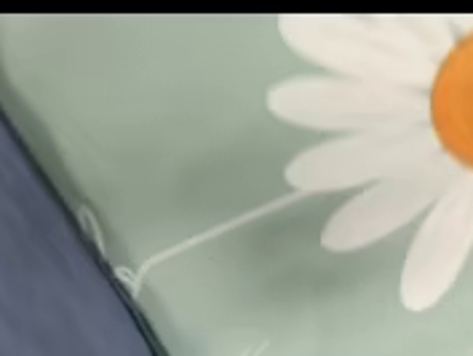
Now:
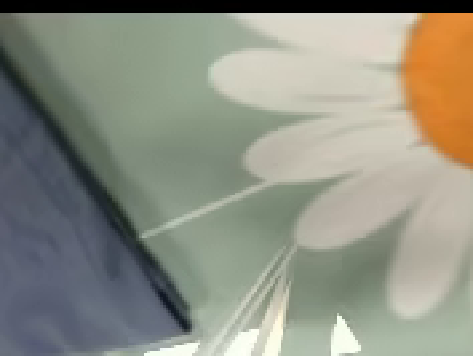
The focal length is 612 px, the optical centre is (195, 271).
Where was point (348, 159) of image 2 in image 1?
[378, 168]
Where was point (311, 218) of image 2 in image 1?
[341, 221]
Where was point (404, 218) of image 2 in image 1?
[419, 219]
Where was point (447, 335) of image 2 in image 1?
[452, 329]
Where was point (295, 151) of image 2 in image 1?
[333, 161]
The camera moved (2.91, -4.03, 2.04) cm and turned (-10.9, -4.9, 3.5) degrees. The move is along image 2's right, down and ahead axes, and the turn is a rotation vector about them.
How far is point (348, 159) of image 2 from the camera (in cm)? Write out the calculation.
In image 1: (378, 168)
Lens distortion: small
Without the rotation = (378, 168) rotated by (10.9, 4.9, -3.5) degrees = (438, 24)
Disparity in y = 24 - 159 = -135 px
Pixels from centre = 24 - 271 = -247 px
Depth = (focal length * move down - pixels from centre * move ahead) / disparity = (612 * (-4.03) - (-247) * 2.04) / (-135) = (-2466.36 - (-503.88)) / (-135) = -1962.48 / (-135) = 14.5 cm
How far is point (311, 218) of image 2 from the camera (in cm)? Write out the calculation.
In image 1: (341, 221)
Lens distortion: small
Without the rotation = (341, 221) rotated by (10.9, 4.9, -3.5) degrees = (397, 86)
Disparity in y = 86 - 218 = -132 px
Pixels from centre = 86 - 271 = -185 px
Depth = (focal length * move down - pixels from centre * move ahead) / disparity = (612 * (-4.03) - (-185) * 2.04) / (-132) = (-2466.36 - (-377.4)) / (-132) = -2088.96 / (-132) = 15.8 cm
